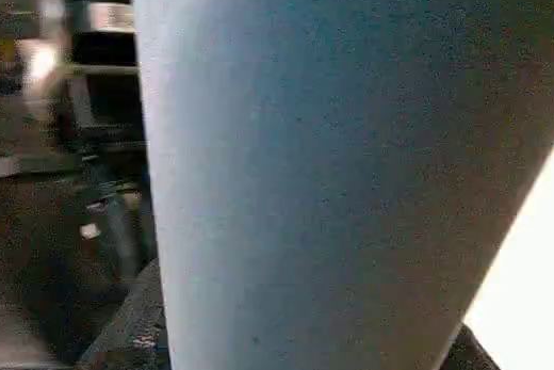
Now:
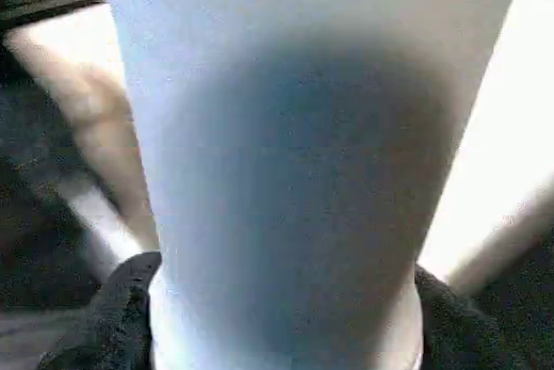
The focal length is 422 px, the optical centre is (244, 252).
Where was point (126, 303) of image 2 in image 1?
on the gripper
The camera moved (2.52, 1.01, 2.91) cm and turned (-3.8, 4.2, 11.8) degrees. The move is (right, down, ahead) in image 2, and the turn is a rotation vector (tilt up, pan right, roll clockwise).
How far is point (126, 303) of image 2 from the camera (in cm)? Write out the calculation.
Match in image 1: it moves with the camera, so can't triangulate
Estimated depth ≈ 7.9 cm
